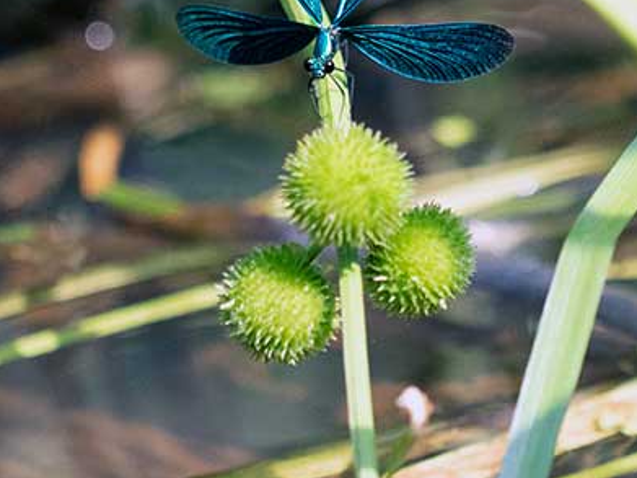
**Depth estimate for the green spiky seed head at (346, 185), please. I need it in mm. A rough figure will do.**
The camera is 348mm from the green spiky seed head at (346, 185).

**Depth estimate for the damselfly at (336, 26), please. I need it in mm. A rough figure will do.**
The camera is 383mm from the damselfly at (336, 26).

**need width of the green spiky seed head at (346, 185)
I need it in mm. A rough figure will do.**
Around 20mm across.

